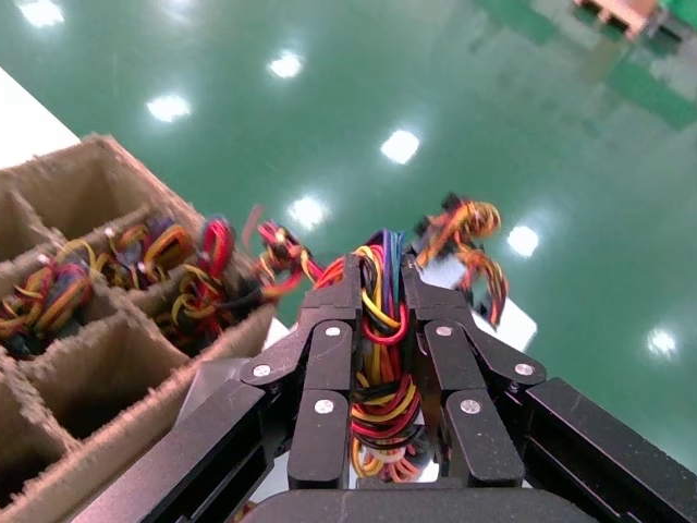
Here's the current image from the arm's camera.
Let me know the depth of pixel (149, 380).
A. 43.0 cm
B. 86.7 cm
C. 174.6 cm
A.
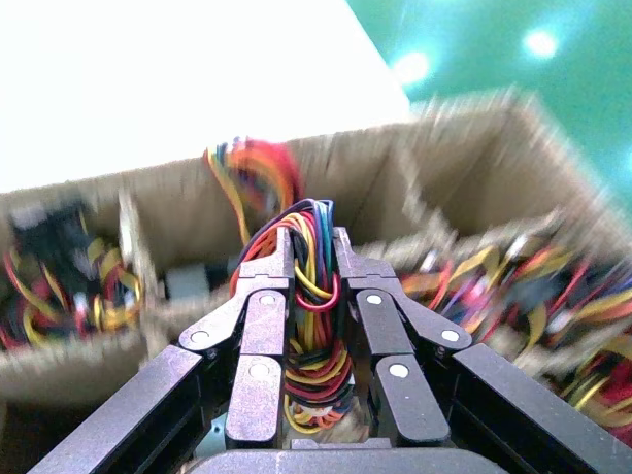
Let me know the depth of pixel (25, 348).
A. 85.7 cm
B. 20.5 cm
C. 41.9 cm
B.
